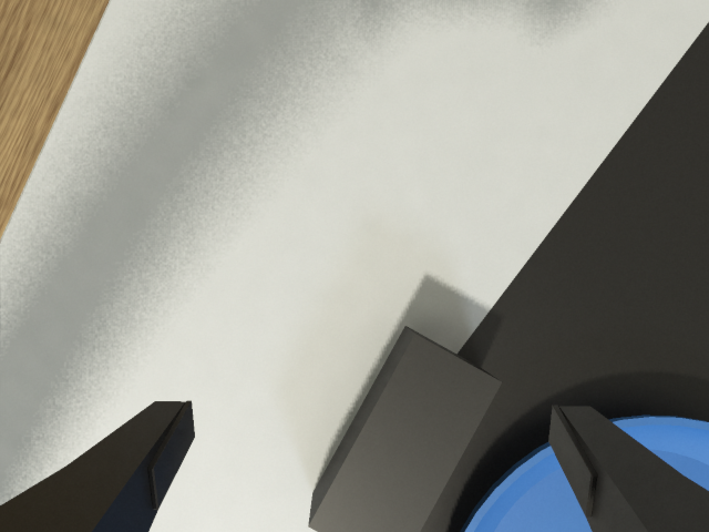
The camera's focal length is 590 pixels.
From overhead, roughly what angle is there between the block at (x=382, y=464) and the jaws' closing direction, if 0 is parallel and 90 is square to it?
61 deg

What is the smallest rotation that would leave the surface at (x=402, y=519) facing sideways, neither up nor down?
90 deg

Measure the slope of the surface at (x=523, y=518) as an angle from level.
0 deg

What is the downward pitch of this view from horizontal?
89 deg

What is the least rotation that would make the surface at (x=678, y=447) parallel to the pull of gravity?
64 deg

